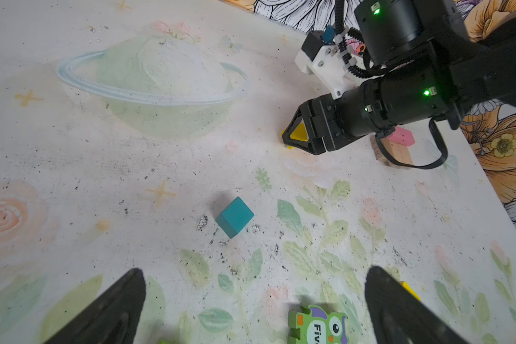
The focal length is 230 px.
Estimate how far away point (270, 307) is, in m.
0.26
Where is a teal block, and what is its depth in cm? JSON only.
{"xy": [234, 218], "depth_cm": 26.2}
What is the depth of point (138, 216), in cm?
25.3
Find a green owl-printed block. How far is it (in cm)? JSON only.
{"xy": [317, 341], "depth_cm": 24.7}
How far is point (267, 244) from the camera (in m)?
0.29
